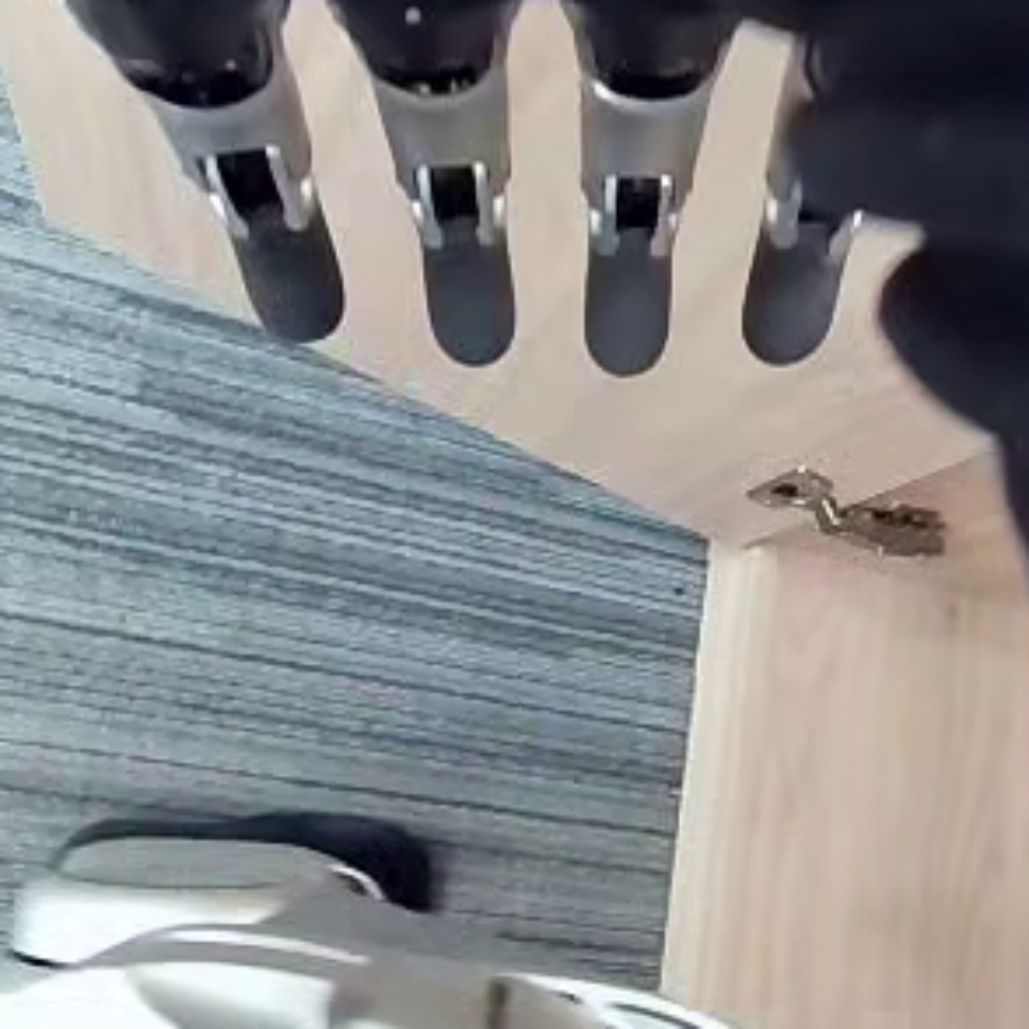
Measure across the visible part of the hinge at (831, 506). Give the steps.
True size ~ 10.7 cm
Endpoints: (761, 483), (943, 545)
Size in pixels = sqrt((943 - 761)**2 + (545 - 483)**2) = 192 px
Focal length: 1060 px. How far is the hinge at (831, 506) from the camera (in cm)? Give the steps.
Depth = focal length * true size / size in pixels = 1060 * 10.7 / 192 = 59.1 cm
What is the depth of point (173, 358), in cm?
62.5
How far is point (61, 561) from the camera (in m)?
0.582
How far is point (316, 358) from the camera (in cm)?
65.4
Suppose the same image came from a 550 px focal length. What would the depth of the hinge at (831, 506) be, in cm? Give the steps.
Depth = focal length * true size / size in pixels = 550 * 10.7 / 192 = 30.7 cm
